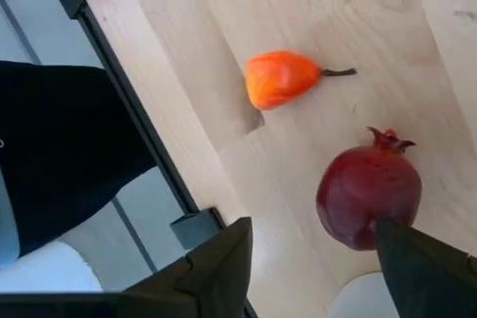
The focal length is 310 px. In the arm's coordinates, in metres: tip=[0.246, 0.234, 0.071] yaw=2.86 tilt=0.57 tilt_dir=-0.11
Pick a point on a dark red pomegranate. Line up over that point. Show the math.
Dark red pomegranate: at (369, 194)
Spot straight below the gripper: (338, 201)
Gap right in the picture ≈ 0.011 m
Gap up in the picture ≈ 0.005 m
Picture right, in the arm's axes = (cos(yaw), sin(yaw)) = (cos(2.86), sin(2.86)) = (-0.961, 0.278)
Picture up, in the arm's axes = (-sin(yaw), cos(yaw)) = (-0.278, -0.961)
Move = gap right · picture right + gap up · picture up = 0.011 · (-0.961, 0.278) + 0.005 · (-0.278, -0.961) = (-0.012, -0.002) m
Goal = tip + move = (0.246, 0.234) + (-0.012, -0.002) = (0.234, 0.232) m
Length of the move = √((-0.012)² + (-0.002)²) = 0.012 m
Lined up to begin with (within 0.02 m)? 0.012 < 0.02, so yes
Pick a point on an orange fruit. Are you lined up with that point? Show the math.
Orange fruit: at (274, 78)
Spot straight below the gripper: (338, 201)
Gap right in the picture ≈ -0.040 m
Gap up in the picture ≈ 0.042 m
Picture right, in the arm's axes = (cos(yaw), sin(yaw)) = (cos(2.86), sin(2.86)) = (-0.961, 0.278)
Picture up, in the arm's axes = (-sin(yaw), cos(yaw)) = (-0.278, -0.961)
Move = gap right · picture right + gap up · picture up = -0.040 · (-0.961, 0.278) + 0.042 · (-0.278, -0.961) = (0.027, -0.051) m
Goal = tip + move = (0.246, 0.234) + (0.027, -0.051) = (0.273, 0.183) m
Length of the move = √(0.027² + (-0.051)²) = 0.058 m
Lined up (within 0.02 m)? 0.058 ≥ 0.02, so no
